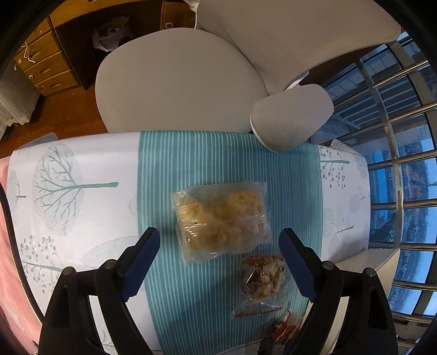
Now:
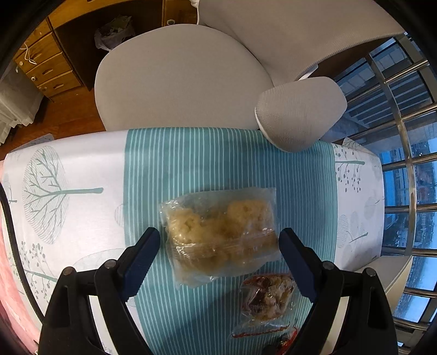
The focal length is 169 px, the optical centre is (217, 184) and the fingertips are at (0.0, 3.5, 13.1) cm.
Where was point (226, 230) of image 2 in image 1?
[225, 213]
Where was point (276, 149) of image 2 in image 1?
[267, 150]
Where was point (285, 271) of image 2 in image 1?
[277, 252]
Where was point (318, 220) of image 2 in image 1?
[305, 211]
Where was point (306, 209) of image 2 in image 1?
[294, 201]
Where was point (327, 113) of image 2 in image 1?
[314, 118]
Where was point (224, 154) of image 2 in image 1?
[224, 154]
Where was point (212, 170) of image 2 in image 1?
[214, 167]
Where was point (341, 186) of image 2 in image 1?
[326, 183]
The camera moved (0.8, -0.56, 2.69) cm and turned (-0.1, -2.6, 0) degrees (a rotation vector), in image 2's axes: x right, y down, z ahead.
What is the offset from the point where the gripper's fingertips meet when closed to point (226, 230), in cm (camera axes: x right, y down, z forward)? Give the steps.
In image 1: (225, 213)
Lens distortion: small
Without the rotation = (225, 213) rotated by (0.1, 2.6, 0) degrees = (233, 213)
Disparity in y = 213 - 230 = -17 px
Pixels from centre = 213 - 184 = 29 px
Depth = (focal length * move down - pixels from centre * move ahead) / disparity = (169 * (-0.56) - 29 * 2.69) / (-17) = (-94.64 - 78.01) / (-17) = -172.65 / (-17) = 10.2 cm
Right of the camera = (x - centre x) * depth / focal length = (226 - 217) * 10.2 / 169 = 0.5 cm
Down from the camera = (y - centre y) * depth / focal length = (230 - 184) * 10.2 / 169 = 2.8 cm
Offset = (right, down, depth) - fingertips = (0.5, 2.8, 10.2) - (0.0, 3.5, 13.1) = (0.5, -0.7, -2.9) cm
If I closed now, would that point be between the fingertips? maybe
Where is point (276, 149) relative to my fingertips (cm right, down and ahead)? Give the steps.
In image 1: (267, 150)
Lens distortion: small
Without the rotation = (267, 150) rotated by (0.1, 2.6, 0) degrees = (275, 149)
Disparity in x = 275 - 276 = -1 px, too small to triangulate
Depth by eye: about 15.5 cm
Right of the camera: about 5.7 cm
Down from the camera: about -3.4 cm
Offset = (right, down, depth) - fingertips = (5.7, -3.4, 15.5) - (0.0, 3.5, 13.1) = (5.7, -6.9, 2.4) cm
If I closed now, would that point be between the fingertips? no
